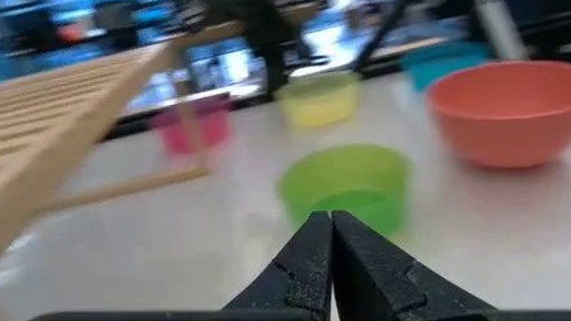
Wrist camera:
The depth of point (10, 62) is 3419 mm.
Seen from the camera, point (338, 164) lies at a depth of 445 mm.
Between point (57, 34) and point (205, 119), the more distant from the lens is point (57, 34).
